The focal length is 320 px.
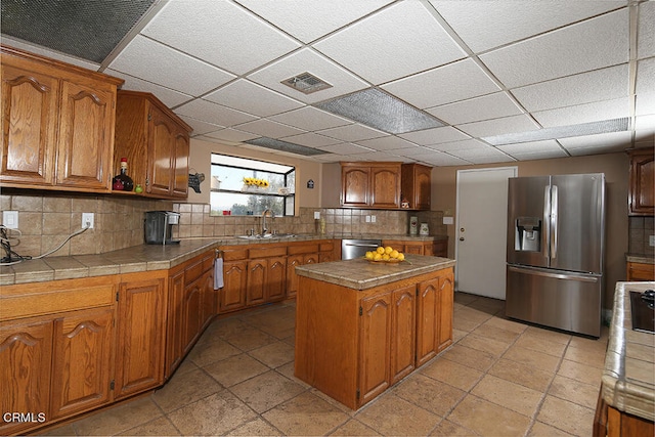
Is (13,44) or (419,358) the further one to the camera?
(419,358)

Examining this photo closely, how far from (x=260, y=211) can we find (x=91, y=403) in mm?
3230

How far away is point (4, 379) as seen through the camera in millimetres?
1626

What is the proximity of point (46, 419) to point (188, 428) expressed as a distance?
0.76 metres

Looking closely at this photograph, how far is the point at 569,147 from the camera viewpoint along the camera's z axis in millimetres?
3965

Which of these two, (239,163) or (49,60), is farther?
(239,163)

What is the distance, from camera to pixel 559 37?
1.61 m

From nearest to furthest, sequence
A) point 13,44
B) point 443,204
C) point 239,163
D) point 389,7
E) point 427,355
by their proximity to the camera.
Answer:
point 389,7 < point 13,44 < point 427,355 < point 239,163 < point 443,204

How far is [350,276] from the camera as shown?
2.11m

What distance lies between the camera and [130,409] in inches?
79.8

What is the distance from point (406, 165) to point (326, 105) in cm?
303

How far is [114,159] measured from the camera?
2.41 meters

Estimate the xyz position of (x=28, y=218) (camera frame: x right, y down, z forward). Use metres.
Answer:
(-2.07, 0.00, 2.19)

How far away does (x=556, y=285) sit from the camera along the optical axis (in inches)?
145

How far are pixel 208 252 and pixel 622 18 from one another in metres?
3.40

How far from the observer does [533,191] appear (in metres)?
3.80

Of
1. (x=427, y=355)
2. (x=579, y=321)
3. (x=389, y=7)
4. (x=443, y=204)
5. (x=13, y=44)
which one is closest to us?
(x=389, y=7)

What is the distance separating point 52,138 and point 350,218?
4.34m

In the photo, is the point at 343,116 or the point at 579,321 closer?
the point at 343,116

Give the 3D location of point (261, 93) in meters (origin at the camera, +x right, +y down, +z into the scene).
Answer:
(-0.51, -0.97, 2.46)

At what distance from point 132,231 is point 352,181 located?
11.1 ft

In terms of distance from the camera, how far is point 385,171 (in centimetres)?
534

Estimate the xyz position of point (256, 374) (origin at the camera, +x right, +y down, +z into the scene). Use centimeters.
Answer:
(-57, 124, 252)
